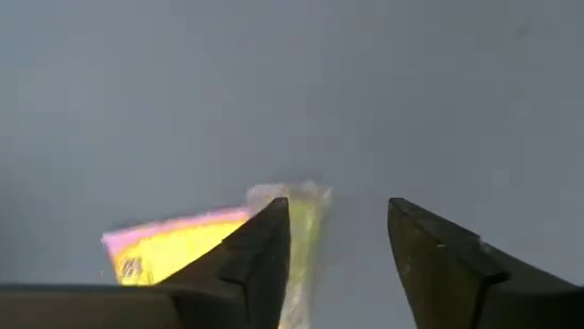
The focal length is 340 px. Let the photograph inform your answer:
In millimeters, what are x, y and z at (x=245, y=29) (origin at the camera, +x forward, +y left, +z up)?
(144, 19, 57)

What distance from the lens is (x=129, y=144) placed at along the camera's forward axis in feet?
0.52

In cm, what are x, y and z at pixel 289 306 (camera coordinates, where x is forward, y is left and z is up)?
(15.3, 0.1, -6.3)

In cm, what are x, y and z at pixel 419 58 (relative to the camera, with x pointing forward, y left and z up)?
(12.9, -4.9, 4.1)

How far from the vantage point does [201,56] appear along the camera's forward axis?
0.15 metres

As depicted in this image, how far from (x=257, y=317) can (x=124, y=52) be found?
137 millimetres

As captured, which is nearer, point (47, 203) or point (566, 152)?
point (566, 152)

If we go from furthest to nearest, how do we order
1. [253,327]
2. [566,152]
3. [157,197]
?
[157,197]
[566,152]
[253,327]

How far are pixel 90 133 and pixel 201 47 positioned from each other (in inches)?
2.57

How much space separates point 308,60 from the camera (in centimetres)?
14.0

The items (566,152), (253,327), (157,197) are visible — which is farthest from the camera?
(157,197)

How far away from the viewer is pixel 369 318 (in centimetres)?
14.4

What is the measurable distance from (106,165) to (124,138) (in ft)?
0.05

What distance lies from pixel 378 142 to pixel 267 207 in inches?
2.38

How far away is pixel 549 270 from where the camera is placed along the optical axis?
0.420 feet

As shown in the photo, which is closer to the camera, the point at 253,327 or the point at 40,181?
the point at 253,327

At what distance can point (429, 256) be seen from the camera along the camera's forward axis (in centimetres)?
7.6

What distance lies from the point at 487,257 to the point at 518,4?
10.5 cm

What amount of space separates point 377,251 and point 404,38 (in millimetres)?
86

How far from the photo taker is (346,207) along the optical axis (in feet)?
0.46

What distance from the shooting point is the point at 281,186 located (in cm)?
14.6

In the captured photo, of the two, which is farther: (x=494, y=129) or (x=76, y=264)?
(x=76, y=264)

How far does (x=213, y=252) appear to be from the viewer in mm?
72
